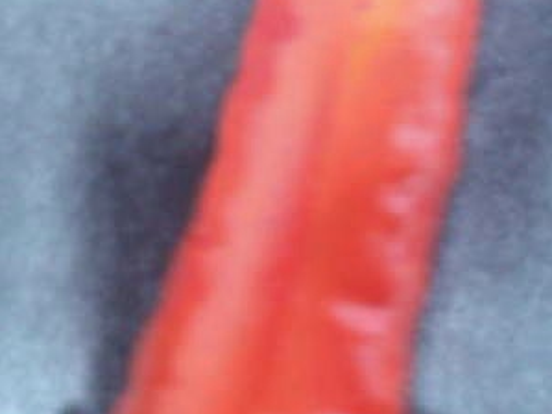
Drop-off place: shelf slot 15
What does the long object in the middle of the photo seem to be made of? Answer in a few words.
Something glossy, maybe plastic or vegetable flesh
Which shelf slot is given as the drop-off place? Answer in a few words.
Shelf slot 15
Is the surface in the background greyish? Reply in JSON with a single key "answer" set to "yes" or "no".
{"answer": "yes"}
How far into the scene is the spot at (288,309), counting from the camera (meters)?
0.093 m.
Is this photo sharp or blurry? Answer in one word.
Blurry
